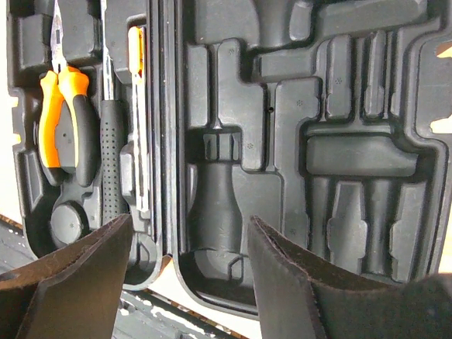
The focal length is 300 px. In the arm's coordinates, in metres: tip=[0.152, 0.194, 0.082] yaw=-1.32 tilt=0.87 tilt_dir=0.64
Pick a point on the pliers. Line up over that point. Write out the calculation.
Pliers: pixel (50, 128)
Where the gripper would land: (226, 207)
Gap right in the image: about -0.151 m
Gap up in the image: about 0.057 m
Image right, in the arm's axes = (cos(yaw), sin(yaw)) = (cos(-1.32), sin(-1.32)) = (0.248, -0.969)
Image up, in the arm's axes = (-sin(yaw), cos(yaw)) = (0.969, 0.248)
Move = gap right * image right + gap up * image up = -0.151 * (0.248, -0.969) + 0.057 * (0.969, 0.248) = (0.018, 0.160) m
Target = tip + move = (0.152, 0.194) + (0.018, 0.160) = (0.170, 0.354) m
Length of the move = sqrt(0.018^2 + 0.160^2) = 0.161 m
Lined up already (within 0.02 m)? 0.161 >= 0.02, so no
